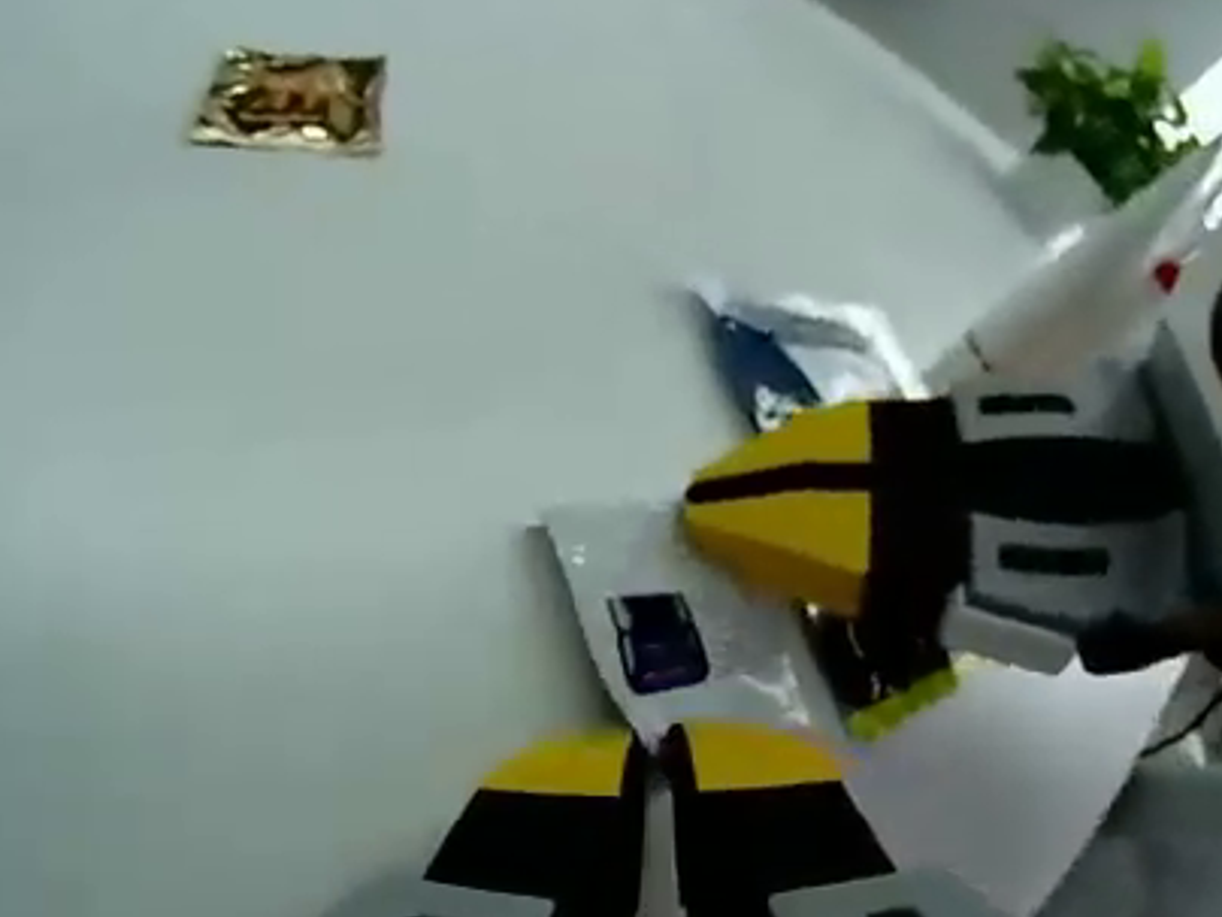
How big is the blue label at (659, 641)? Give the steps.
Actual size: about 2.1 cm
Edge pixels: (649, 595), (670, 687)
Size in pixels = sqrt((670 - 649)^2 + (687 - 595)^2) = 94 px
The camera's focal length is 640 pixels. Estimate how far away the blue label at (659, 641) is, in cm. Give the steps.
Depth = focal length * actual size / size in pixels = 640 * 2.1 / 94 = 14.3 cm
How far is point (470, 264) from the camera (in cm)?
17.3
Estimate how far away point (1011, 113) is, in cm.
197.1
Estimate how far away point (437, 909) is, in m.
0.054
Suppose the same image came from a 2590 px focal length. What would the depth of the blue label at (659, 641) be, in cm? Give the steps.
Depth = focal length * actual size / size in pixels = 2590 * 2.1 / 94 = 57.9 cm
